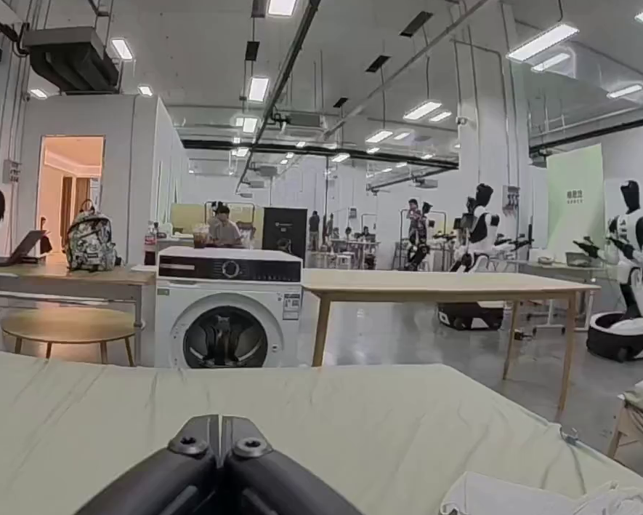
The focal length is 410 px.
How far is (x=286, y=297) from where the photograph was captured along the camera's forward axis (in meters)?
1.664

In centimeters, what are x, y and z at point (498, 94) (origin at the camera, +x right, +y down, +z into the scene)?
(321.1, -271.8, 659.2)

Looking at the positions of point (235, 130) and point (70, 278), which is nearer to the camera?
point (70, 278)

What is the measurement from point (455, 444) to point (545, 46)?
5.451 meters

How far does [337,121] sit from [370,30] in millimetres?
2125

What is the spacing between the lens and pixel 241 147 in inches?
326.00

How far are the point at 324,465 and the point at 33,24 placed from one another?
23.640 feet

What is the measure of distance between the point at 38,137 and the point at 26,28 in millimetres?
1880

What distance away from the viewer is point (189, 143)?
8.248 metres

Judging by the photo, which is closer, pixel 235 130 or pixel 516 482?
pixel 516 482

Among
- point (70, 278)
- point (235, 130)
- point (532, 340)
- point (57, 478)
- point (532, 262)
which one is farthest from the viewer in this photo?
point (235, 130)

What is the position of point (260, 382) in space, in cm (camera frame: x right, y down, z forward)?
(-14.6, 32.0, 101.6)

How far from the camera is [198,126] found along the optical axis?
8.337 metres

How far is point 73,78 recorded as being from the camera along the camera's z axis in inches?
197.40

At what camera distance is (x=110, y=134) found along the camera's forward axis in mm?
5837

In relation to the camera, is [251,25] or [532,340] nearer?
[532,340]

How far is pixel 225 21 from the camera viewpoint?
7154mm

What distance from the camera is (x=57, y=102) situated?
5548 millimetres

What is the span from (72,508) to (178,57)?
938.2 cm

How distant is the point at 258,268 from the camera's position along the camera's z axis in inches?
64.09

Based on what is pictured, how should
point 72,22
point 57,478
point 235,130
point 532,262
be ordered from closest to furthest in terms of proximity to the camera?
point 57,478
point 532,262
point 72,22
point 235,130

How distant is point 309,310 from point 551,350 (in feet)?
10.197

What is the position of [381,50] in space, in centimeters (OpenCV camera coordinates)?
(155.3, -458.4, 863.4)
